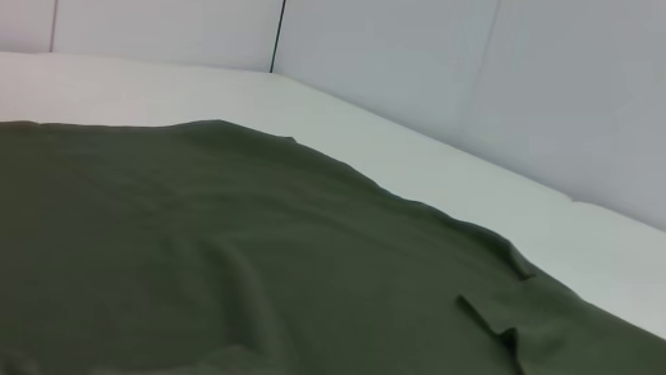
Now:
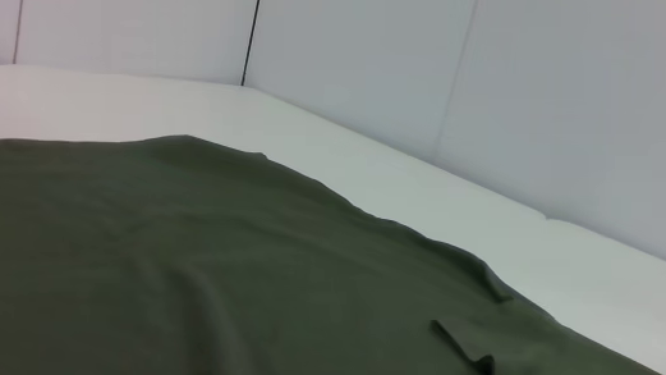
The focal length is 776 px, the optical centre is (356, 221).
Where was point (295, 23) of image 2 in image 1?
[323, 10]
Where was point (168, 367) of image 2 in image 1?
[205, 333]
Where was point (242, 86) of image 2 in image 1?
[271, 73]
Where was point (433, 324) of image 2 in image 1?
[459, 299]
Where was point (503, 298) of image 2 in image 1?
[527, 276]
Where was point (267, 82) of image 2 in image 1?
[296, 69]
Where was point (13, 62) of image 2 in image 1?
[50, 50]
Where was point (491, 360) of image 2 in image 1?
[515, 332]
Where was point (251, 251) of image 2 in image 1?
[281, 229]
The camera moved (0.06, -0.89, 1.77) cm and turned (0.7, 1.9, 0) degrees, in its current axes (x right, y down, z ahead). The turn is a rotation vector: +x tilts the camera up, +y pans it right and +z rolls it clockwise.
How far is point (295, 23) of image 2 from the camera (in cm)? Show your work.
Match in image 1: (323, 10)
Lens distortion: small
Corrected for the turn = (323, 10) rotated by (-0.7, -1.9, 0) degrees = (297, 20)
Disparity in y = 20 - 23 = -3 px, too small to triangulate
Depth by eye ~ 121.8 cm
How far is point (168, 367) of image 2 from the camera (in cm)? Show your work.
Match in image 1: (205, 333)
Lens distortion: small
Corrected for the turn = (205, 333) rotated by (-0.7, -1.9, 0) degrees = (178, 344)
Disparity in y = 344 - 367 = -23 px
Pixels from centre = 344 - 221 = 123 px
Depth = (focal length * move down - pixels from centre * move ahead) / disparity = (776 * (-0.89) - 123 * 1.77) / (-23) = (-690.64 - 217.71) / (-23) = -908.35 / (-23) = 39.5 cm
